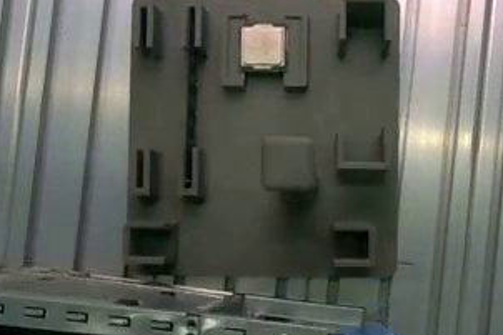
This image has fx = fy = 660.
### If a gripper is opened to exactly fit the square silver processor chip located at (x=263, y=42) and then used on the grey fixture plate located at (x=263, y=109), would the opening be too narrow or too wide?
Too narrow.

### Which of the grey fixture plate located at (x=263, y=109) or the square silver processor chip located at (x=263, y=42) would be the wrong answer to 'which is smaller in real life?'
The grey fixture plate.

